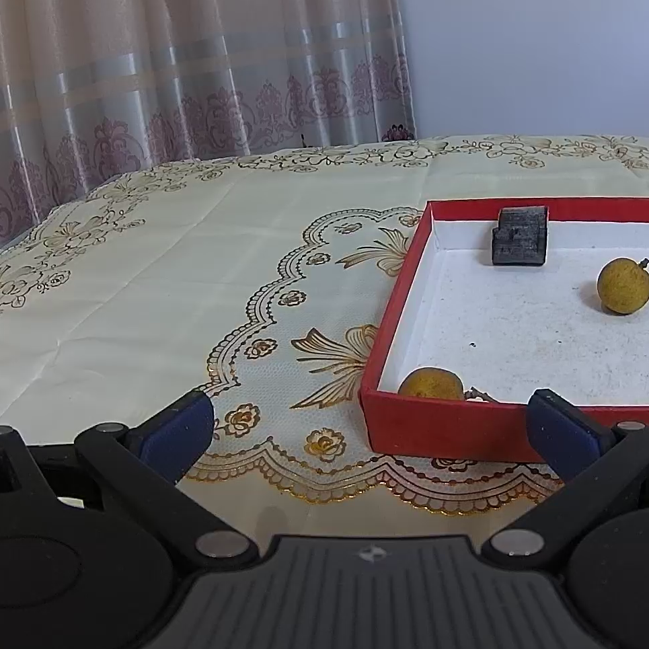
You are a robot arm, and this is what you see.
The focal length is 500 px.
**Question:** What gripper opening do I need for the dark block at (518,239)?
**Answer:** Approximately 3 centimeters.

